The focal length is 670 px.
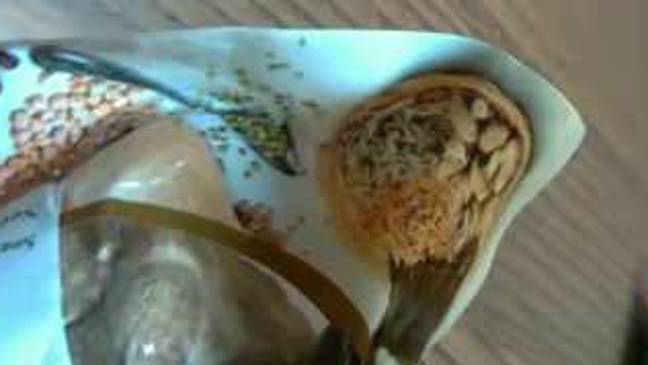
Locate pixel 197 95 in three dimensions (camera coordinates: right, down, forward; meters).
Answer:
(-0.023, -0.016, 0.121)

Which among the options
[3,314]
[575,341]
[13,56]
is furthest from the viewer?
[575,341]

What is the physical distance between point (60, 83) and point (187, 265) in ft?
0.118

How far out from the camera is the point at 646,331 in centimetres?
34.0

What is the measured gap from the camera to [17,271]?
89mm

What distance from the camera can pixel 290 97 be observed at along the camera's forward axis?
0.403 feet

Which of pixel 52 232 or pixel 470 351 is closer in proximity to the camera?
pixel 52 232

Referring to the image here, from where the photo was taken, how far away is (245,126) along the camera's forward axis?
0.123 meters

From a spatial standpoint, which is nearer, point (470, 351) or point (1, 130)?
point (1, 130)

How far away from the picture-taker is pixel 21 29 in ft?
0.371

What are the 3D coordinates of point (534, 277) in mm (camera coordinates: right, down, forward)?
(79, 36, 250)

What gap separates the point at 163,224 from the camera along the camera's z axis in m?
0.109

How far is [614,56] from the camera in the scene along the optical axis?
0.308 meters

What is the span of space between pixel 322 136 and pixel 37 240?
2.03 inches

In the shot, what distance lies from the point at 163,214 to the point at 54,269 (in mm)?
22

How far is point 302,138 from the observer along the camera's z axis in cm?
12.4

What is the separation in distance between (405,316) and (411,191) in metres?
0.020

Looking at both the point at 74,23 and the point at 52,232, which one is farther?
the point at 74,23

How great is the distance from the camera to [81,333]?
0.097 metres

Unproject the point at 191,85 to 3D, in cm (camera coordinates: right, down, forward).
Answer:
(-2.4, -1.8, 12.1)

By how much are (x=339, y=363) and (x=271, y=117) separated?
5.4cm

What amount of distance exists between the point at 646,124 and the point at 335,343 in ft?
1.021

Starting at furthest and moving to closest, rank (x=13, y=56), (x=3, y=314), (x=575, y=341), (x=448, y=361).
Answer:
1. (x=575, y=341)
2. (x=448, y=361)
3. (x=13, y=56)
4. (x=3, y=314)
